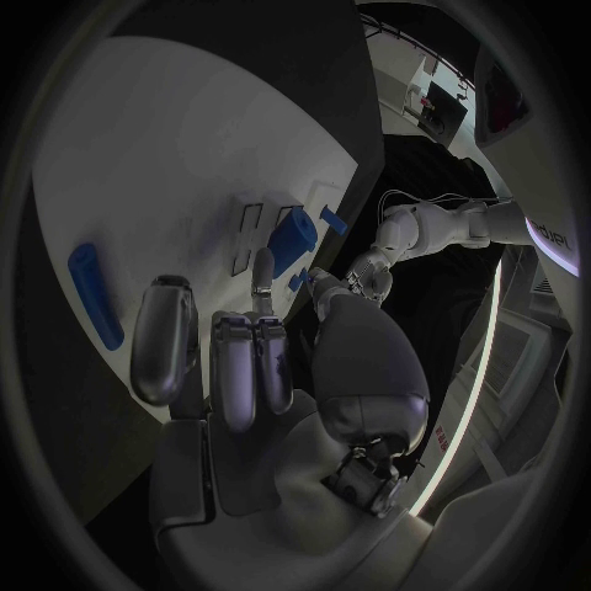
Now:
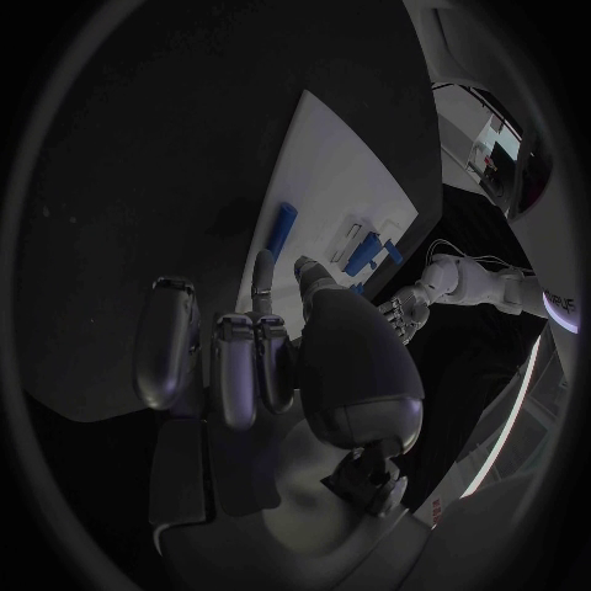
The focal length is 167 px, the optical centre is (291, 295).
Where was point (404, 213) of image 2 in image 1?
[339, 168]
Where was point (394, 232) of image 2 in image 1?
[330, 194]
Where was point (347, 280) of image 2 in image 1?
[281, 276]
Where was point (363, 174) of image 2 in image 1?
[239, 113]
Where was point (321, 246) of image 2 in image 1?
[209, 259]
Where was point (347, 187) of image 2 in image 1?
[210, 147]
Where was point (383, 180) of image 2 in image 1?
[288, 119]
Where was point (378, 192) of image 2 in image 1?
[285, 141]
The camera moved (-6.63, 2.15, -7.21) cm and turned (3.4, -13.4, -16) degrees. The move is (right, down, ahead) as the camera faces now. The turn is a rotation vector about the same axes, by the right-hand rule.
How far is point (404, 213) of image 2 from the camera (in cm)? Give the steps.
In image 1: (339, 168)
Lens distortion: too large to triangulate
Estimated depth ≈ 27.3 cm
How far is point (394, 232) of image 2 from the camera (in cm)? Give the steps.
In image 1: (330, 194)
Lens distortion: too large to triangulate
Estimated depth ≈ 30.1 cm
